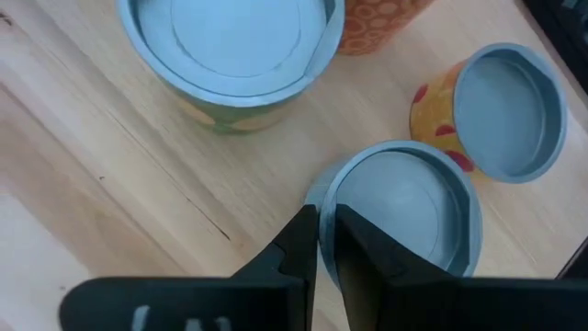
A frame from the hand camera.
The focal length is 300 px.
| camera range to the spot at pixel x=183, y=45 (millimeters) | 90 |
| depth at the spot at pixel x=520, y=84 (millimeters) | 158 |
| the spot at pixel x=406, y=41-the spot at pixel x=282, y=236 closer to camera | spot at pixel x=282, y=236 |
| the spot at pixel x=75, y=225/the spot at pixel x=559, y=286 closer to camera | spot at pixel x=559, y=286 |
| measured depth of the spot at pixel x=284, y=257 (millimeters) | 67 |
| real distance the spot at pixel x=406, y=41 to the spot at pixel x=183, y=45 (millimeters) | 178 |
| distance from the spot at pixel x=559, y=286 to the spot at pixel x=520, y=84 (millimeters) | 162 |
